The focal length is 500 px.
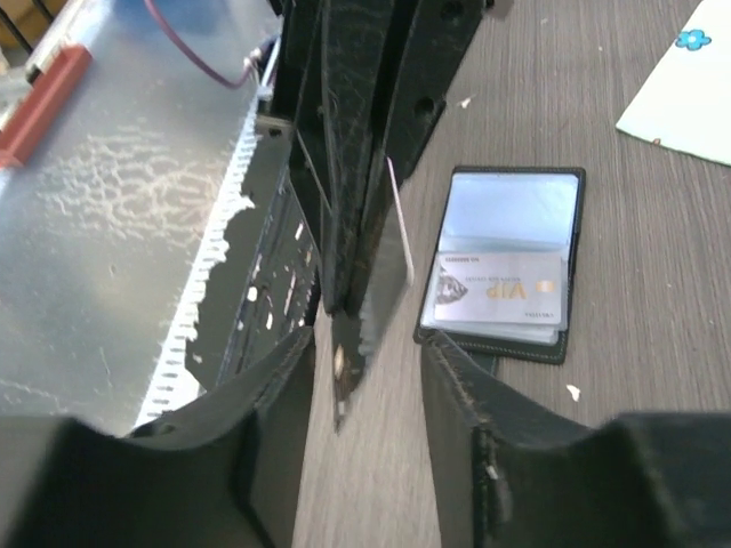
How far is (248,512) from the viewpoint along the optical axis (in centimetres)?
7.5

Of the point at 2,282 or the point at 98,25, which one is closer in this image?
the point at 2,282

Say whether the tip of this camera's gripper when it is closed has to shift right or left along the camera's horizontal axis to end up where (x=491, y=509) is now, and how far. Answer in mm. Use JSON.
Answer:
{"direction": "right", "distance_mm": 17}

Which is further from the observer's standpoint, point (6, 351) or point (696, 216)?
point (6, 351)

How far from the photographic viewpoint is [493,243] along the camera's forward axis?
365mm

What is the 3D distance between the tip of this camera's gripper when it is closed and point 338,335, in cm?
4.5

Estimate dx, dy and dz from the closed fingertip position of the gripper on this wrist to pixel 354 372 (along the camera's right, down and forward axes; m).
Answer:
(-0.004, 0.018, 0.042)

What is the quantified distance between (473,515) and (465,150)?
39.0 centimetres

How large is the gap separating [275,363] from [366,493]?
0.239m

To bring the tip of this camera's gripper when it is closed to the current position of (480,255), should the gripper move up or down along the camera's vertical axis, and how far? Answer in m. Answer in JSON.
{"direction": "up", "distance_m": 0.034}

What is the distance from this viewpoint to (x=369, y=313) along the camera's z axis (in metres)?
0.188

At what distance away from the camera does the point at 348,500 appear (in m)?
0.319

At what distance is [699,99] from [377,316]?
13.87 inches

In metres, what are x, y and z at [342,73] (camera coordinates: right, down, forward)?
(-0.008, -0.067, 0.167)

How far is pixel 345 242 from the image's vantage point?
0.598 feet

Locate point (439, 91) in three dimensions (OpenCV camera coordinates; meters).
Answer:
(0.026, -0.064, 0.174)

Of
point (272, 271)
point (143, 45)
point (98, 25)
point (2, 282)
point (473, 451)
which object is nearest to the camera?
point (473, 451)

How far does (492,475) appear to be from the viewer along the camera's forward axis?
0.062 m

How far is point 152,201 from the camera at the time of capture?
0.522 metres

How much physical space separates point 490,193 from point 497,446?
345 millimetres

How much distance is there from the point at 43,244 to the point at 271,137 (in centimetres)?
28.1

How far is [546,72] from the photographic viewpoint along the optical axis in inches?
17.45

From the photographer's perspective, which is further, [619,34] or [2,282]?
[2,282]

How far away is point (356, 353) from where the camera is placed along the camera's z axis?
18.7cm

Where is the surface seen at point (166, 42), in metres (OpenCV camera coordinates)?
(-0.271, -0.314, 0.676)

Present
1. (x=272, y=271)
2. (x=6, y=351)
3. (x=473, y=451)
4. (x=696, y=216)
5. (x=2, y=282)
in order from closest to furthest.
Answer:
(x=473, y=451) < (x=696, y=216) < (x=272, y=271) < (x=6, y=351) < (x=2, y=282)

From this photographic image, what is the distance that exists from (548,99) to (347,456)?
33.7 cm
